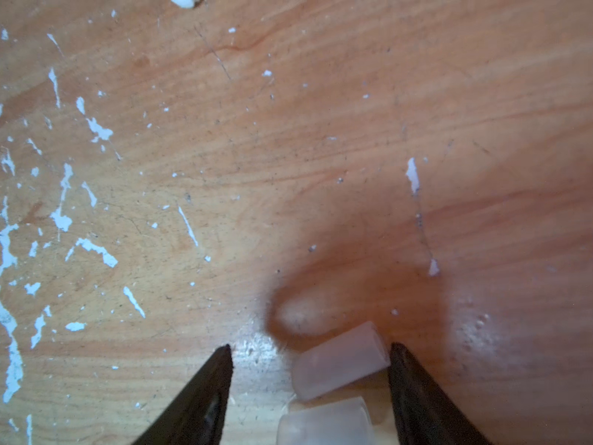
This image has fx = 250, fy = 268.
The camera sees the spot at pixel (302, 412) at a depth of 10.7cm.
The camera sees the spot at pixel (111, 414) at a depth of 14.6cm.
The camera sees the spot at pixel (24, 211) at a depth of 16.4cm.
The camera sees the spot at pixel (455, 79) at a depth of 8.6cm.
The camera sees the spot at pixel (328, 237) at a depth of 10.3cm.
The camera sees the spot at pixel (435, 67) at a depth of 8.8cm.
